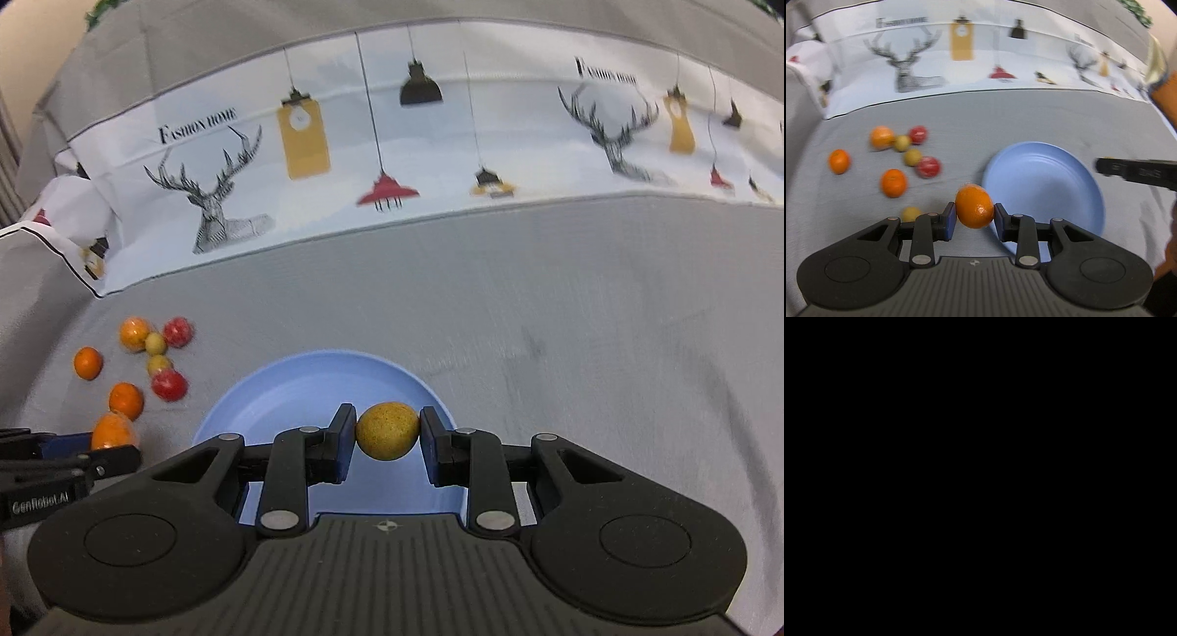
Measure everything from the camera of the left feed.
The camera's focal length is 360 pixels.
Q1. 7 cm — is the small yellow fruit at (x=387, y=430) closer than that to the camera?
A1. No.

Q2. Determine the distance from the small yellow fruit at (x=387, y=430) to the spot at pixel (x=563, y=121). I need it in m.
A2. 0.52 m.

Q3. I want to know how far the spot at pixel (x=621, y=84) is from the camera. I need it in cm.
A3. 38 cm.

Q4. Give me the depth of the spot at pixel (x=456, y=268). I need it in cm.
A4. 35 cm.

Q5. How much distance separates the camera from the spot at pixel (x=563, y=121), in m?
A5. 0.43 m.

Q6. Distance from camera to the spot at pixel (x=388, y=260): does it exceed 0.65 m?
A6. No.

